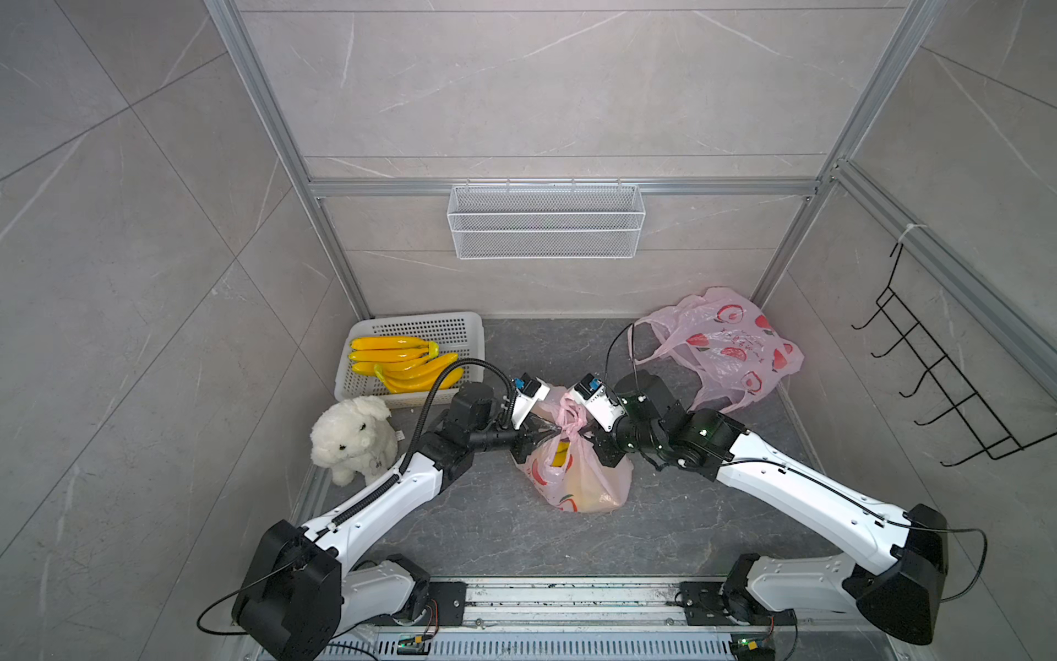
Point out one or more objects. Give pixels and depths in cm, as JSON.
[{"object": "white wire mesh shelf", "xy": [494, 231], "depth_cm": 101.2}, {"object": "white plush toy", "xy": [353, 438], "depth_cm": 77.7}, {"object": "black wire hook rack", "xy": [944, 373], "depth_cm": 68.4}]
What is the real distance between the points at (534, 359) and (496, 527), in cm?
46.0
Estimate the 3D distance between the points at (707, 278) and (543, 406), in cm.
68.3
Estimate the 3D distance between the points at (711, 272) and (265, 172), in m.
1.121
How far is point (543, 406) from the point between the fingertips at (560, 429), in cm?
6.5
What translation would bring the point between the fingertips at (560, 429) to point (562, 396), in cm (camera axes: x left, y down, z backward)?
0.0, -7.2, 7.5
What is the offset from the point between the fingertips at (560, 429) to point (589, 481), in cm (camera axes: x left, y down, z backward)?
-5.6, 10.0, -0.7
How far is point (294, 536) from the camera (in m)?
0.431
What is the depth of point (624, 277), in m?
1.162
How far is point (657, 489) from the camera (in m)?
0.893
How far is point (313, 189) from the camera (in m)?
0.932
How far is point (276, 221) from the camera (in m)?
0.854
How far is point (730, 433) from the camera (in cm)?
51.7
